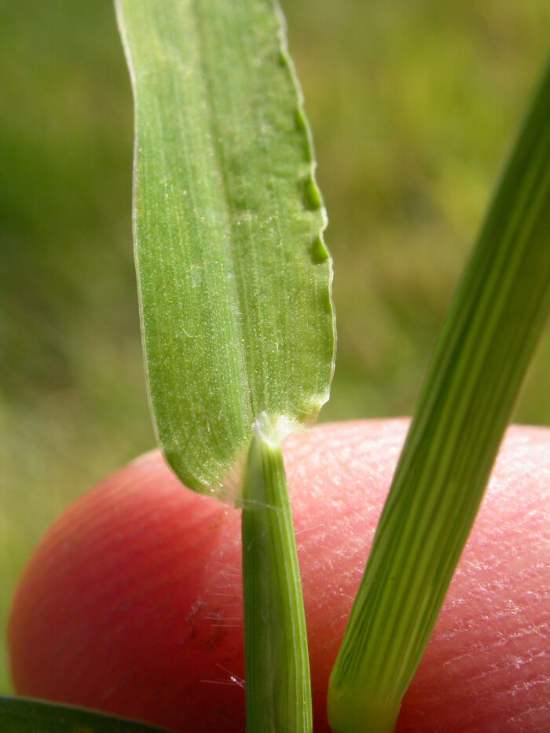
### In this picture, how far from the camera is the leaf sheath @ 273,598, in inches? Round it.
Maybe 2 in.

